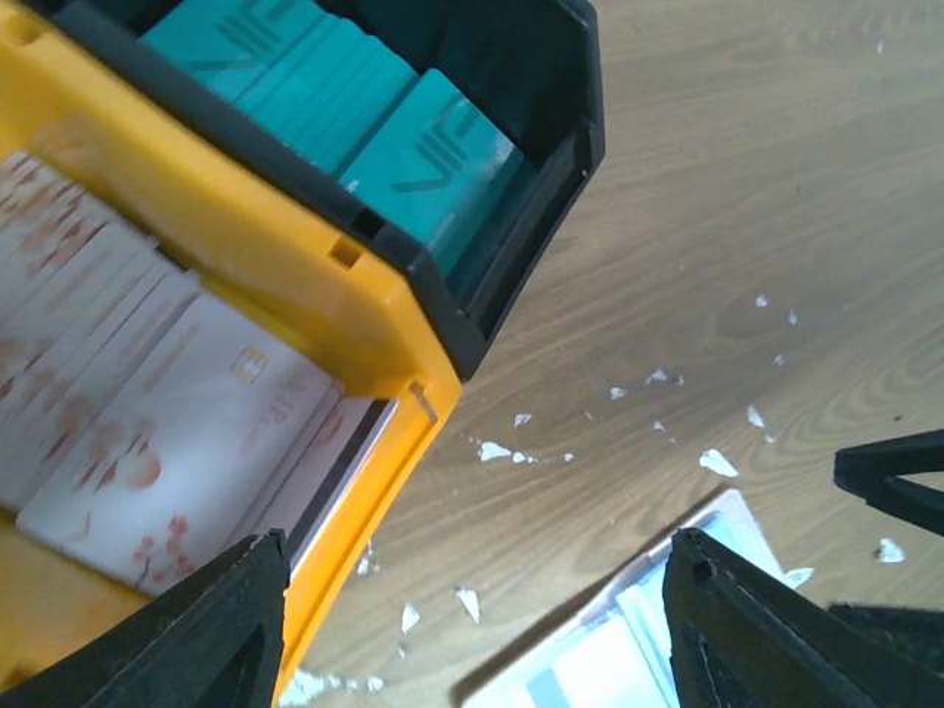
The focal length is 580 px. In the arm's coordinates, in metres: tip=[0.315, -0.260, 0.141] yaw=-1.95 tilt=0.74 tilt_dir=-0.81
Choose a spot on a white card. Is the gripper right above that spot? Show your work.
White card: at (149, 497)
Spot straight below the gripper: (370, 530)
Offset right in the image ≈ -0.066 m
Offset up in the image ≈ 0.010 m
Image right, in the arm's axes = (cos(yaw), sin(yaw)) = (cos(-1.95), sin(-1.95)) = (-0.370, -0.929)
Image up, in the arm's axes = (-sin(yaw), cos(yaw)) = (0.929, -0.370)
Move = offset right · image right + offset up · image up = -0.066 · (-0.370, -0.929) + 0.010 · (0.929, -0.370) = (0.034, 0.058) m
Target = tip + move = (0.315, -0.260) + (0.034, 0.058) = (0.349, -0.202) m
Distance to move = √(0.034² + 0.058²) = 0.067 m
Lined up (within 0.02 m)? 0.067 ≥ 0.02, so no
